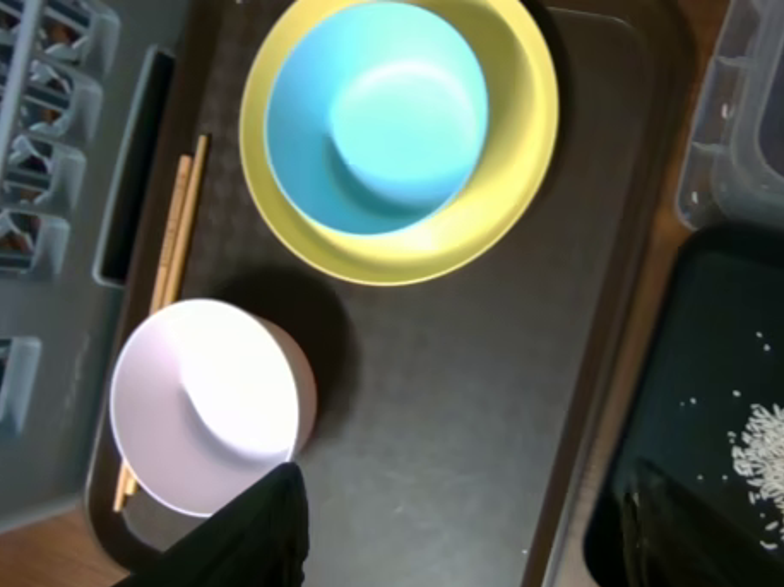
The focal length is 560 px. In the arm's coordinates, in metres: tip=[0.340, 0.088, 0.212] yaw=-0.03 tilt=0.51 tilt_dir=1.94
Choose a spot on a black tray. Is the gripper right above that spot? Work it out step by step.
Black tray: at (461, 360)
Where the gripper would land: (541, 382)
Error right in the picture ≈ -0.045 m
Error up in the picture ≈ 0.012 m
Picture right, in the arm's axes = (cos(yaw), sin(yaw)) = (cos(-0.03), sin(-0.03)) = (1.000, -0.030)
Picture up, in the arm's axes = (-sin(yaw), cos(yaw)) = (0.030, 1.000)
Move = error right × picture right + error up × picture up = -0.045 × (1.000, -0.030) + 0.012 × (0.030, 1.000) = (-0.045, 0.013) m
Target = tip + move = (0.340, 0.088) + (-0.045, 0.013) = (0.295, 0.101) m
Length of the move = √((-0.045)² + 0.013²) = 0.047 m
Lined up (within 0.02 m)? 0.047 ≥ 0.02, so no
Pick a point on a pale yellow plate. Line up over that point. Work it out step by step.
Pale yellow plate: at (403, 257)
Where the gripper would land: (541, 382)
Error right in the picture ≈ -0.078 m
Error up in the picture ≈ 0.072 m
Picture right, in the arm's axes = (cos(yaw), sin(yaw)) = (cos(-0.03), sin(-0.03)) = (1.000, -0.030)
Picture up, in the arm's axes = (-sin(yaw), cos(yaw)) = (0.030, 1.000)
Move = error right × picture right + error up × picture up = -0.078 × (1.000, -0.030) + 0.072 × (0.030, 1.000) = (-0.076, 0.074) m
Target = tip + move = (0.340, 0.088) + (-0.076, 0.074) = (0.264, 0.162) m
Length of the move = √((-0.076)² + 0.074²) = 0.106 m
Lined up already (within 0.02 m)? 0.106 ≥ 0.02, so no
